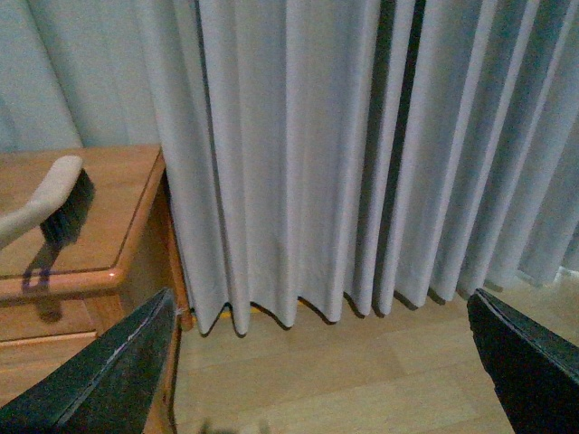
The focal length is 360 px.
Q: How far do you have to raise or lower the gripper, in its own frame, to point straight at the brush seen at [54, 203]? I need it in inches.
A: Down: 4.5 in.
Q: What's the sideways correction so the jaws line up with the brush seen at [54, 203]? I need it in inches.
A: Left: 10.8 in.
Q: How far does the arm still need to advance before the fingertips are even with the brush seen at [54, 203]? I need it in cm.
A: 28.2 cm.
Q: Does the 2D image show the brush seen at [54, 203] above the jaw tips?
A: Yes.
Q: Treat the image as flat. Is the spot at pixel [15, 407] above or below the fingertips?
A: Below.
